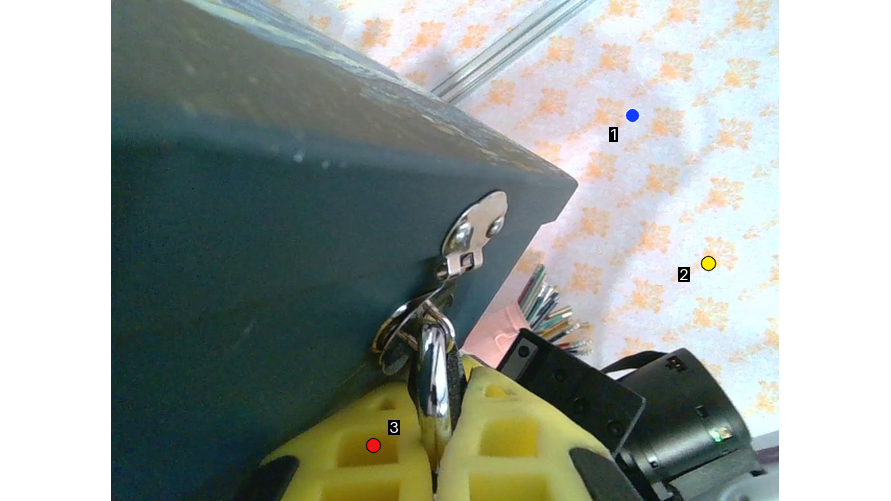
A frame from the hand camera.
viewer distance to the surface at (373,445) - 72 mm
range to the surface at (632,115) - 675 mm
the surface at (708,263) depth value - 626 mm
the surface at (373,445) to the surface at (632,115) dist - 735 mm
